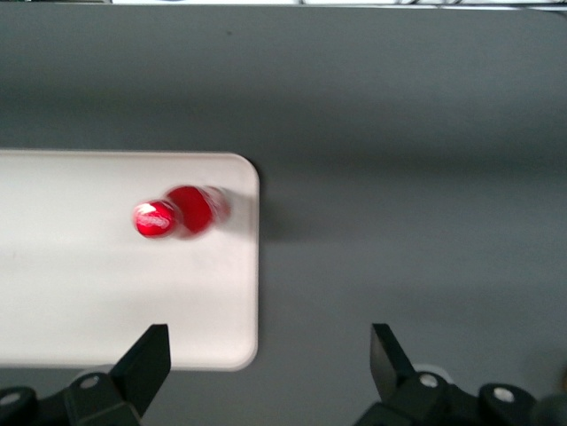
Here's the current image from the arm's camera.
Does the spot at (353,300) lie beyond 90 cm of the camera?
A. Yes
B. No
B
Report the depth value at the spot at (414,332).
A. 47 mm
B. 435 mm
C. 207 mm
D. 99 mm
B
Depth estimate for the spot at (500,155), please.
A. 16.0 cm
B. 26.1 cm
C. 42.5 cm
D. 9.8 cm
C
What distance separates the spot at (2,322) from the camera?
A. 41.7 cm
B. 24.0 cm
A
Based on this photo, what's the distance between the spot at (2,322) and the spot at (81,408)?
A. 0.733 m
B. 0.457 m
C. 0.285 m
B
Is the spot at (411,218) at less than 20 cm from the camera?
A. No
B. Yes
A
